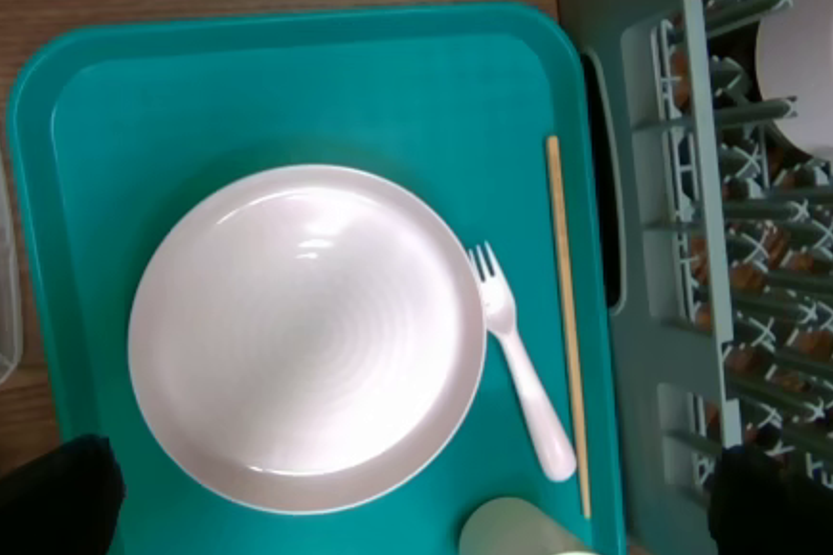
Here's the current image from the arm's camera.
In the left-right direction, the white plate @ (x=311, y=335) is displaced from the claw by 0.06 metres to the left.
In the camera picture, the jaws need to travel toward the cup @ (x=519, y=554) by going down.
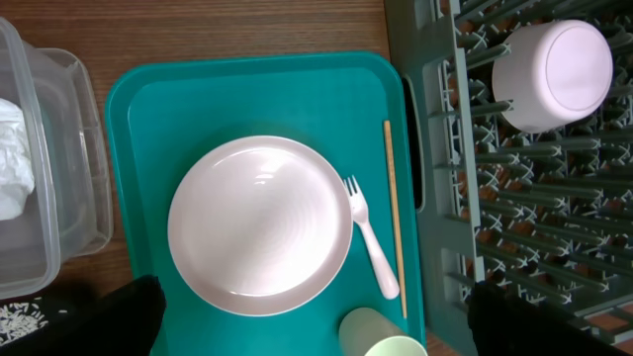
In the left-right direction, the white plate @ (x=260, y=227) is displaced from the claw by 0.06 metres to the left.
In the camera picture, the jaws need to travel toward the cup @ (x=370, y=336) by going down.
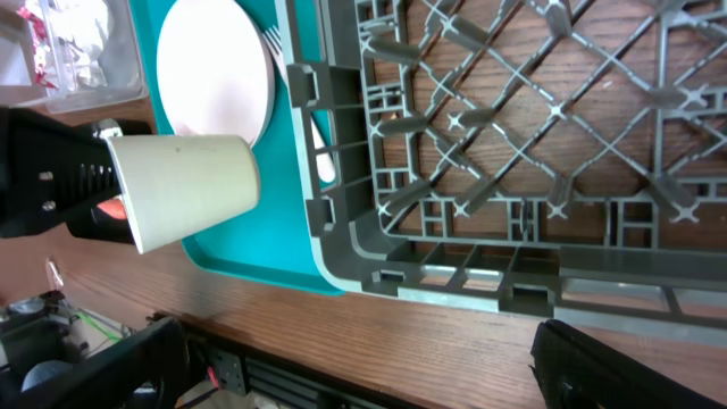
In the left-right direction, the small white cup is displaced from the claw by 0.11 metres to the left.
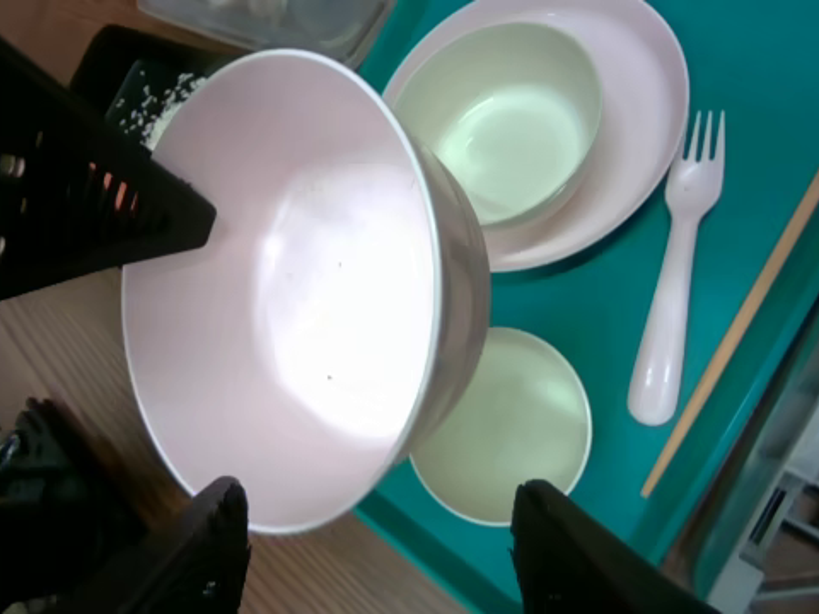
In the left-right direction, the plate @ (x=625, y=34) is displaced from the claw by 0.13 metres to the right.
